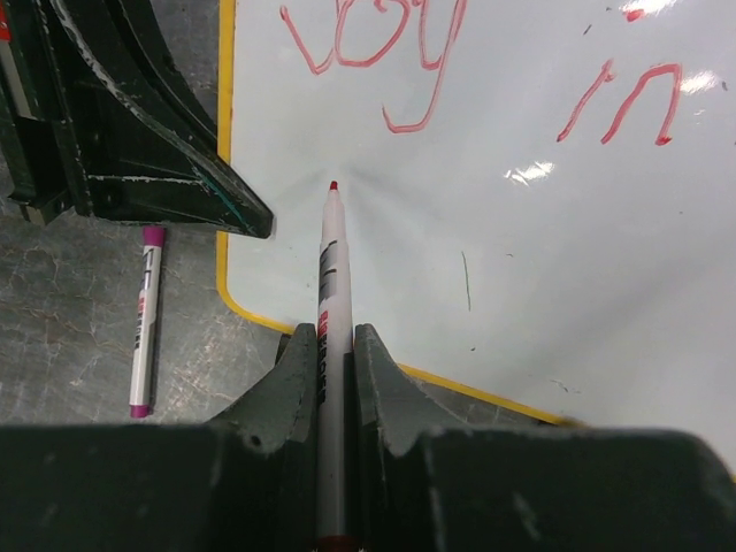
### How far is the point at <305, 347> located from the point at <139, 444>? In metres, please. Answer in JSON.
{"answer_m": 0.087}

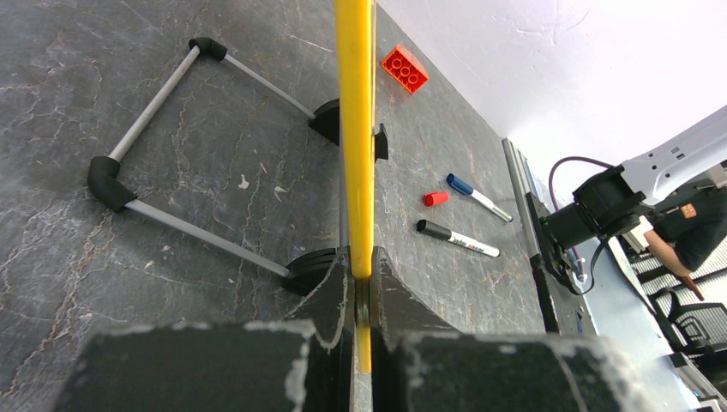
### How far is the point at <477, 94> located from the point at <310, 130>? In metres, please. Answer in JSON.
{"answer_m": 0.590}

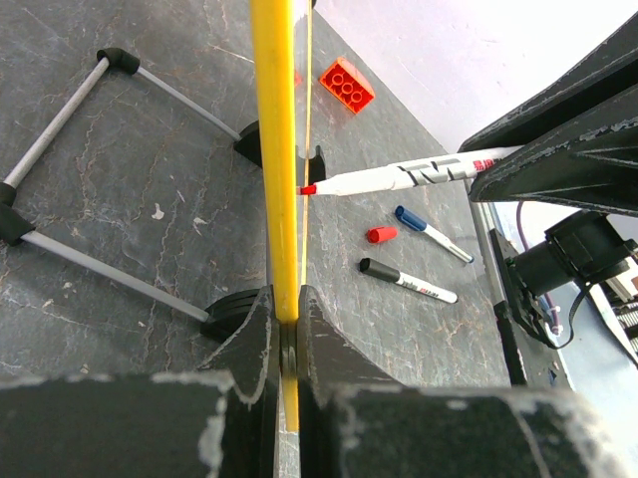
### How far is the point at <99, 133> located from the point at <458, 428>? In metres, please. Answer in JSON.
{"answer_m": 0.234}

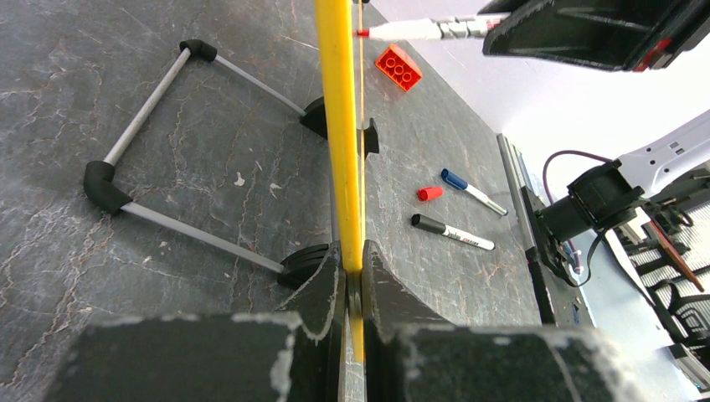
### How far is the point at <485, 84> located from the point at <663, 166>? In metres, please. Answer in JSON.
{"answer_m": 0.386}

